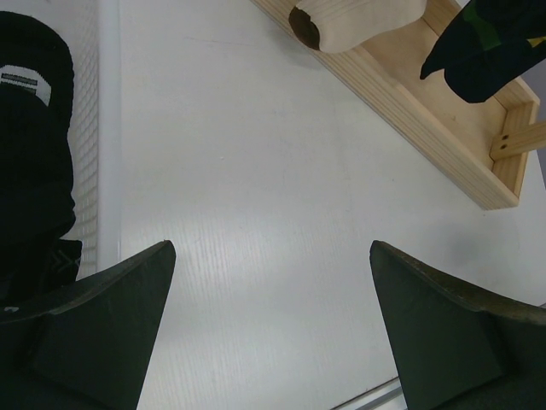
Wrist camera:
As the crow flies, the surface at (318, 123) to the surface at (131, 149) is 23cm.
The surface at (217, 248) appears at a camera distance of 35cm.
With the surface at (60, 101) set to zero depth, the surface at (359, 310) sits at 14cm.
